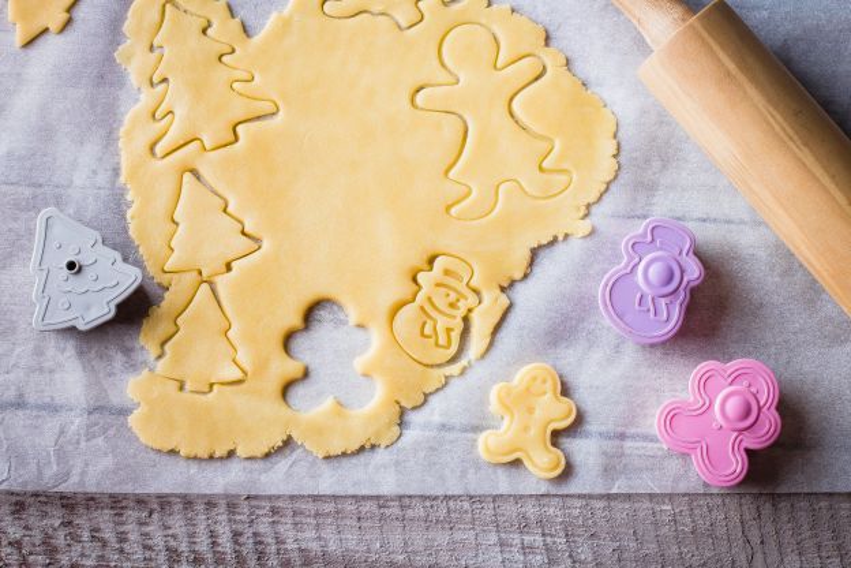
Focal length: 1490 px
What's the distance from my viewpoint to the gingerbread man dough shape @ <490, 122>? Roughly 0.733 m from the viewpoint.
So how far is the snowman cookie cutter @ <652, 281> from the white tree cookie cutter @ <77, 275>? Around 0.269 m, point to point.
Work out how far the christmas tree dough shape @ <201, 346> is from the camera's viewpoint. Looks like 0.709 m.
